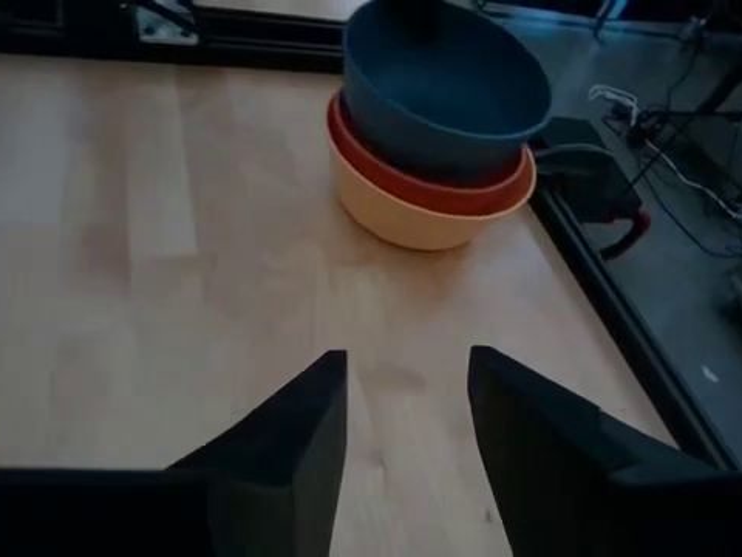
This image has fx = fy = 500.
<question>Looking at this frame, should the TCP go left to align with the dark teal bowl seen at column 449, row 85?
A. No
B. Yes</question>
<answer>A. No</answer>
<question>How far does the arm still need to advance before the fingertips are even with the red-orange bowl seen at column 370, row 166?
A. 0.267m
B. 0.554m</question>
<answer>A. 0.267m</answer>
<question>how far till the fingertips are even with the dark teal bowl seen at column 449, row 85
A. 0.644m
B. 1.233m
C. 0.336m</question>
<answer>C. 0.336m</answer>
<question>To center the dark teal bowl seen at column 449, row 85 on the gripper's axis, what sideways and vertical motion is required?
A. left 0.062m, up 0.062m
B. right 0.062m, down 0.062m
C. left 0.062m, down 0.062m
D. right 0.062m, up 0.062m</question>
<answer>D. right 0.062m, up 0.062m</answer>
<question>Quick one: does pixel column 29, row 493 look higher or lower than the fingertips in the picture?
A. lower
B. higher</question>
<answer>A. lower</answer>
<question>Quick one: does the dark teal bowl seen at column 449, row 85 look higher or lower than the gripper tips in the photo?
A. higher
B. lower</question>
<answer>A. higher</answer>
